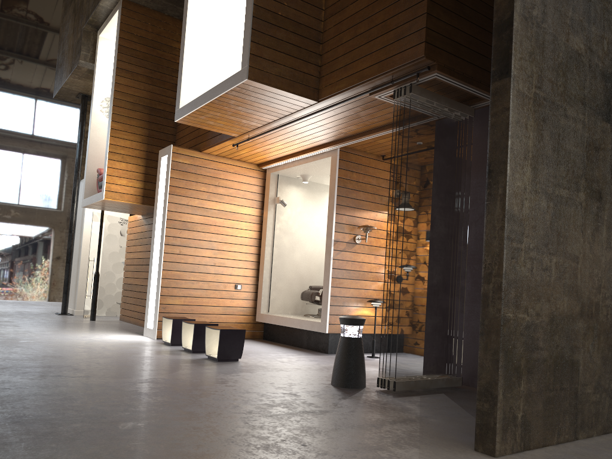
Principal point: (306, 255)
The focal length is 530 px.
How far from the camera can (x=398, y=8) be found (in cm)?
508

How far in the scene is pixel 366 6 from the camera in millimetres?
5486

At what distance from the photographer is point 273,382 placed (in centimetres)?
515

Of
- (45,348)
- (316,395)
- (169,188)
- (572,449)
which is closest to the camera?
(572,449)

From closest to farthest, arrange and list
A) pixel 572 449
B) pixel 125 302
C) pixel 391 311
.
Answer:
pixel 572 449, pixel 391 311, pixel 125 302

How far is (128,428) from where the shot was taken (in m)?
3.25

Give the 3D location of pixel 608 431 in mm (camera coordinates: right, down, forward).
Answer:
(2244, 1306, 3931)

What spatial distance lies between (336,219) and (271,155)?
175 centimetres

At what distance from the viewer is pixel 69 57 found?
37.1 ft

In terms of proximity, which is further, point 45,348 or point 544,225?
point 45,348

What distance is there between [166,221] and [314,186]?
2.88m

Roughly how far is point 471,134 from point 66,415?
15.3ft

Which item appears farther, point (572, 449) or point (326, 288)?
point (326, 288)

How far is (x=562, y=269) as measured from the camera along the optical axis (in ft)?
11.8

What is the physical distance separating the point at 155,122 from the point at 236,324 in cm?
389

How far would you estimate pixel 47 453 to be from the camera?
2700 millimetres

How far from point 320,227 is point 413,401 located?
5.54 metres

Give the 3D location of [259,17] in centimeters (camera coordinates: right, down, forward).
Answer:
(-50, -253, 561)

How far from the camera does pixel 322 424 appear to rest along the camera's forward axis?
3.66m

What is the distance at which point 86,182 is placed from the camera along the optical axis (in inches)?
400

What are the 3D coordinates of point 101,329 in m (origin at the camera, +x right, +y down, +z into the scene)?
(-3.60, 1.29, 9.32)

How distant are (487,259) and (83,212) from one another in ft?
36.2

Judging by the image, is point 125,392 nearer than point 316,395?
Yes
